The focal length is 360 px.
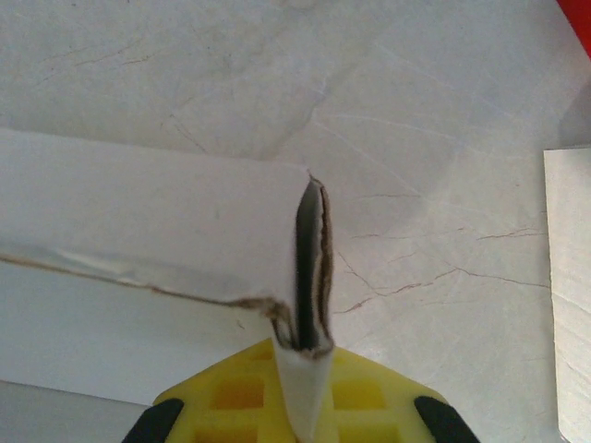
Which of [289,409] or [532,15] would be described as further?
[532,15]

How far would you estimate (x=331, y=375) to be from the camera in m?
0.072

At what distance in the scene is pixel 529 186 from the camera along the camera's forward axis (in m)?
0.150

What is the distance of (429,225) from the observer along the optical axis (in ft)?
0.501

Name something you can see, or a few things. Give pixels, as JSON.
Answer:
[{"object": "broad white panel", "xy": [157, 211]}]

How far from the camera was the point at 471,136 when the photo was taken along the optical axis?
0.146 meters

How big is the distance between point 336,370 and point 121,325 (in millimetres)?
124

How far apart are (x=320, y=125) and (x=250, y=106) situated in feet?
0.096

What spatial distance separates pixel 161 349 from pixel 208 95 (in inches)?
4.45

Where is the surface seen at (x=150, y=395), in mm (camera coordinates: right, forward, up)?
(-65, 168, -81)

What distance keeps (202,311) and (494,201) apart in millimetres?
133

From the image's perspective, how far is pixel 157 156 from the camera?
147mm

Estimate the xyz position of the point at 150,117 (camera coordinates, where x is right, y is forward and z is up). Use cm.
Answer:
(-5.7, 14.6, 4.3)

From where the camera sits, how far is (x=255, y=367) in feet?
0.248

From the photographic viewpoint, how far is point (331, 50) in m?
0.141

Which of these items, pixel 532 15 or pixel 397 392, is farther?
pixel 532 15

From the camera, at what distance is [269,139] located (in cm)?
14.7

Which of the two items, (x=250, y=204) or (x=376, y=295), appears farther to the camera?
(x=376, y=295)
